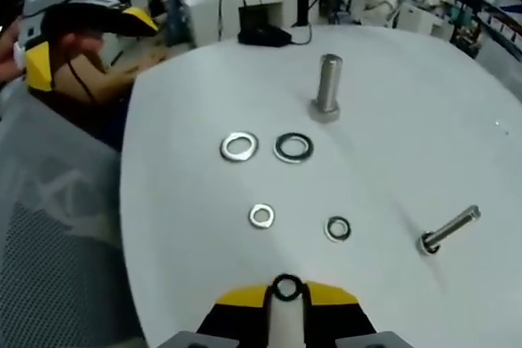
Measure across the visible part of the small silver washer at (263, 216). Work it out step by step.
Actual size ≈ 1.8 cm
Edge pixels: (249, 216), (274, 216)
Size in pixels = 274 - 249 = 25 px
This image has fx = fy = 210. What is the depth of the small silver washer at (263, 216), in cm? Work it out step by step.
Depth = focal length * actual size / size in pixels = 210 * 1.8 / 25 = 15.1 cm
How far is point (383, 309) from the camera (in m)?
0.113
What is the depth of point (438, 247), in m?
0.124
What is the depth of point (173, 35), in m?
2.472
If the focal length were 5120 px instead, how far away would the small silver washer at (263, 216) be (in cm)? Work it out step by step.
Depth = focal length * actual size / size in pixels = 5120 * 1.8 / 25 = 368.6 cm
